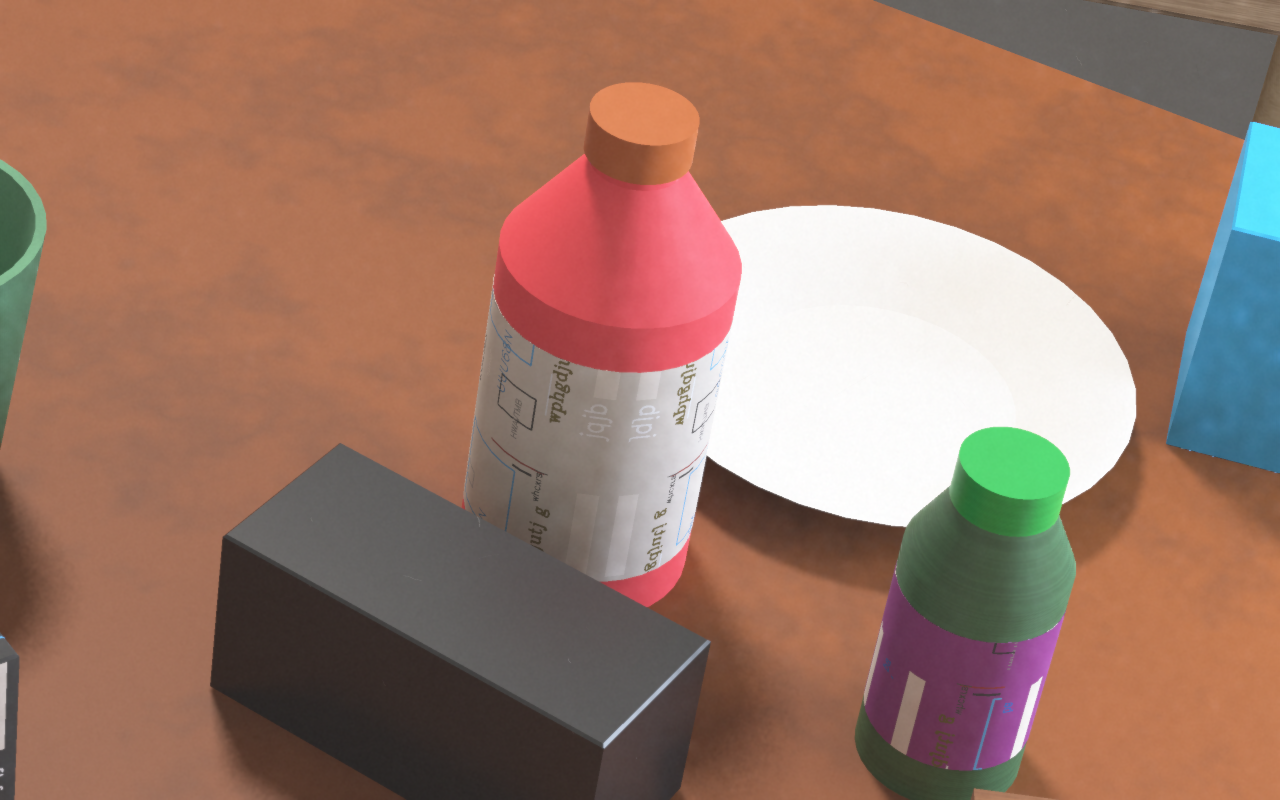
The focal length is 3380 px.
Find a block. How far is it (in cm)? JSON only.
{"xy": [446, 648], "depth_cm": 88.1}
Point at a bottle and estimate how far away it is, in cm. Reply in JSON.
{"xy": [970, 623], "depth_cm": 90.0}
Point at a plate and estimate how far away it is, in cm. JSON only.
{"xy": [903, 360], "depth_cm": 109.4}
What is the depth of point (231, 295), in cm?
107.8
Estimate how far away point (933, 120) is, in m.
1.22
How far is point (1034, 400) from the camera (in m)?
1.08
